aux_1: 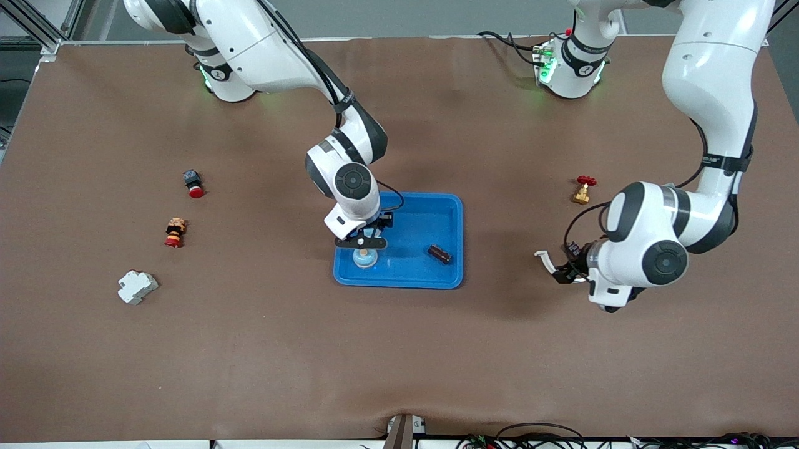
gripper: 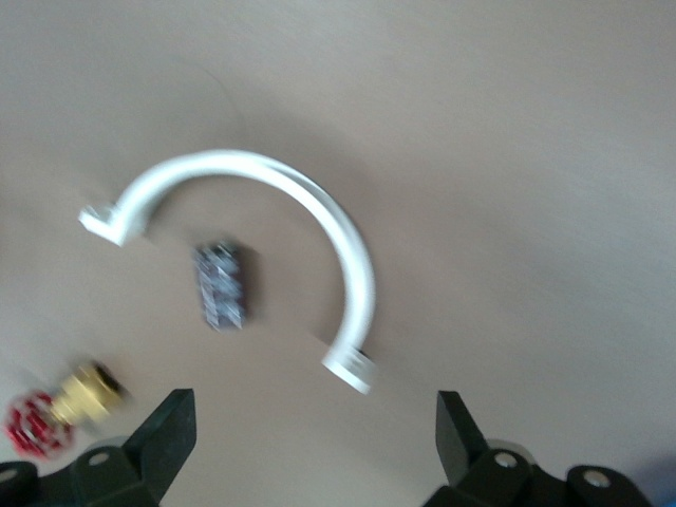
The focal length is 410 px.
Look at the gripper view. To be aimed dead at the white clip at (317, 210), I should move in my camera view up.
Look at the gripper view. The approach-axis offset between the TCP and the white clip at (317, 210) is 5.9 cm.
